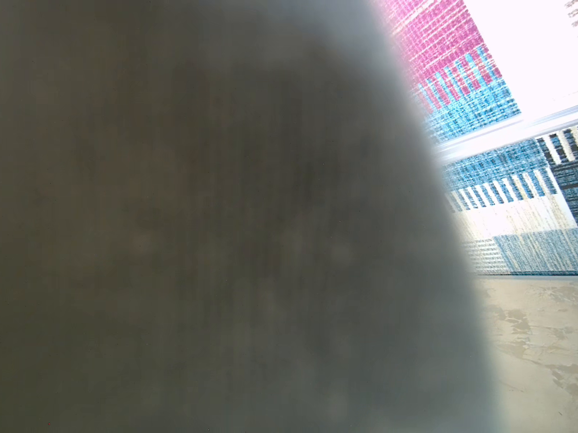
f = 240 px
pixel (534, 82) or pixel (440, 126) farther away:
Pixel (440, 126)
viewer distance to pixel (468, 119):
49.0 cm
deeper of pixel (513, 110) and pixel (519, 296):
Pixel (519, 296)
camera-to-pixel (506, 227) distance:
60.3 cm
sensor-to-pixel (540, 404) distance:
47.1 cm
